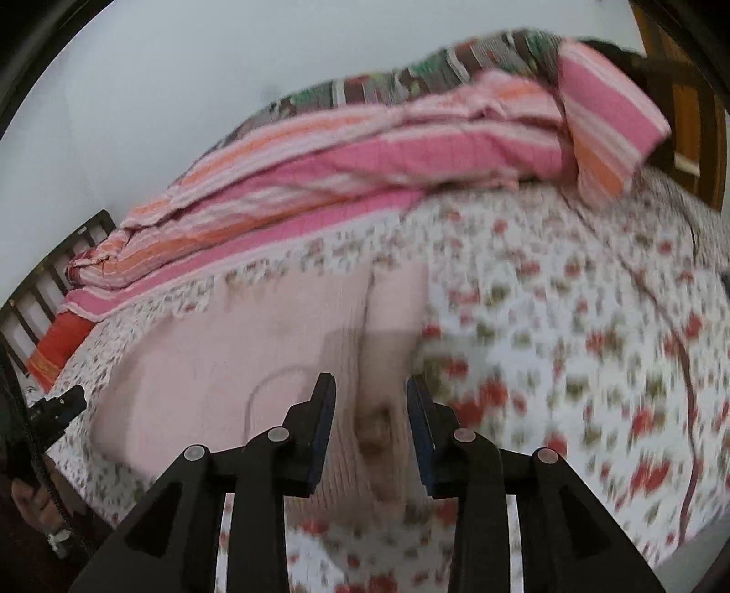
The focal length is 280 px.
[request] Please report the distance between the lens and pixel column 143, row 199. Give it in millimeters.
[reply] ~811 millimeters
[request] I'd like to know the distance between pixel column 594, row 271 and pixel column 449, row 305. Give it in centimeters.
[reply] ~16.1 centimeters
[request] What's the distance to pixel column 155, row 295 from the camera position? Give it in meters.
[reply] ~0.525 meters
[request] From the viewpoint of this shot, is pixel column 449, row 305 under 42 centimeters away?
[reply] yes
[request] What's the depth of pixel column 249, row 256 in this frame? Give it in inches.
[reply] ~19.2 inches
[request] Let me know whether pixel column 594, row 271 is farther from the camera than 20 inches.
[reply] no
